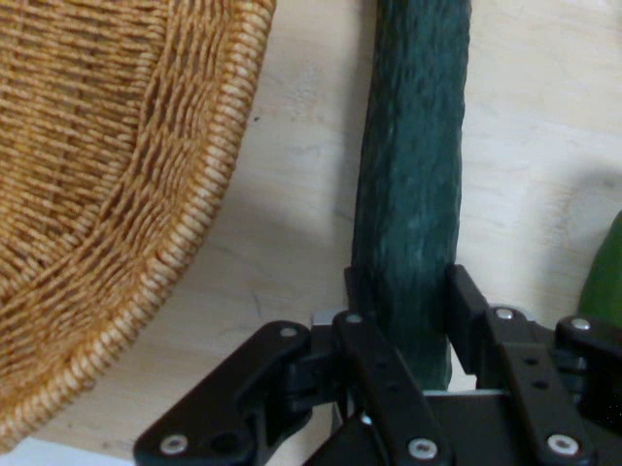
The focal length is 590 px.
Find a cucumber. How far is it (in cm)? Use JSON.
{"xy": [414, 184], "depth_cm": 18.9}
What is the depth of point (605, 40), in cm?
23.7
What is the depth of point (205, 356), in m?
0.23
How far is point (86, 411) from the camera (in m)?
0.23
